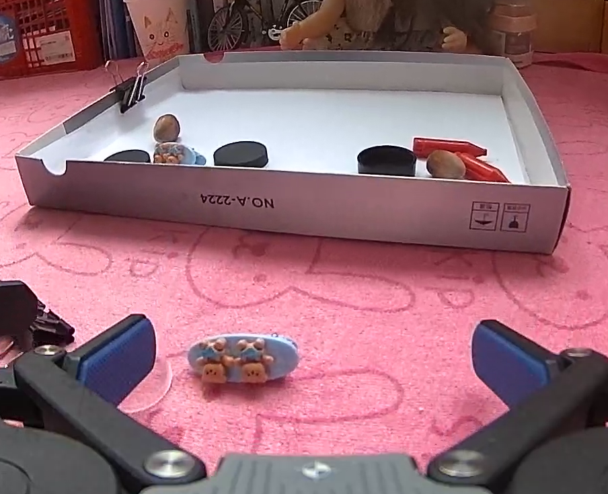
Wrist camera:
Check which of the spot at pixel (360, 406) and the shallow white box near (298, 209) is farther from the camera.
The shallow white box near (298, 209).
Check which of the spot at pixel (108, 321) and the spot at pixel (454, 172) is farther from the camera.
The spot at pixel (454, 172).
Check which of the spot at pixel (359, 45) and the spot at pixel (592, 234) is farther from the camera.
The spot at pixel (359, 45).
Camera-to-spot at pixel (475, 24) range?
0.404 m.
